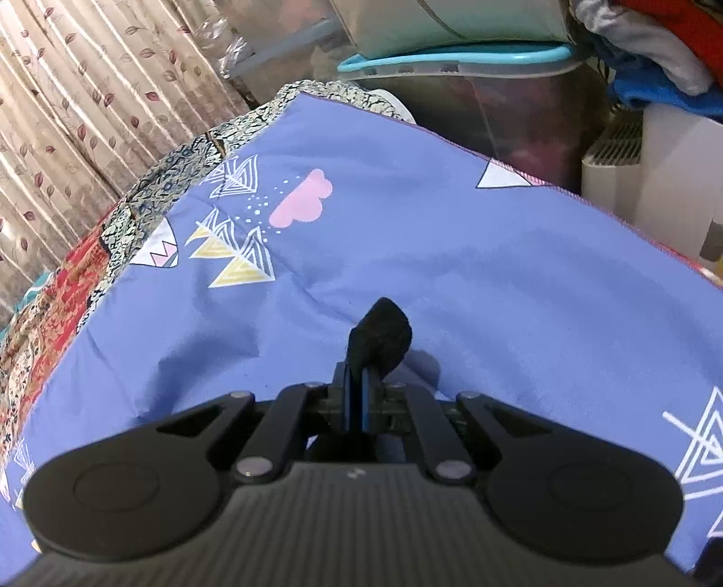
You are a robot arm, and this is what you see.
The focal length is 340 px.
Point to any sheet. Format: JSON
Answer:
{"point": [497, 280]}
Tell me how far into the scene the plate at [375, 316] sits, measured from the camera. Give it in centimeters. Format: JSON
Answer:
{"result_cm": null}
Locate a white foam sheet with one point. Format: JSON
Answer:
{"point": null}
